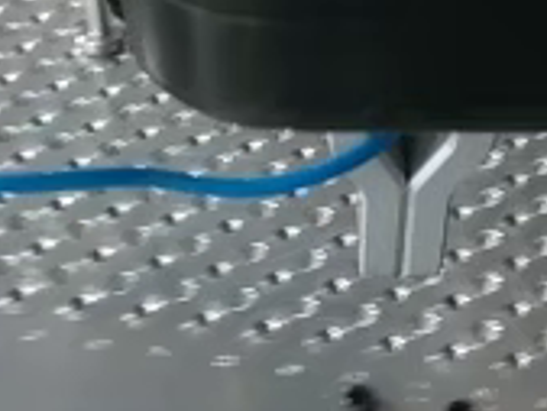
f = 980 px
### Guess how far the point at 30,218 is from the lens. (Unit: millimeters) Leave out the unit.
345

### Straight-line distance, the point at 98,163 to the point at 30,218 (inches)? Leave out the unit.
1.3

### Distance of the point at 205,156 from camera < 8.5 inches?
no

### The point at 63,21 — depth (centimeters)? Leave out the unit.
41.9

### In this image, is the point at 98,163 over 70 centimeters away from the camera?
no

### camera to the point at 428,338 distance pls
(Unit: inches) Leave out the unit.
12.3

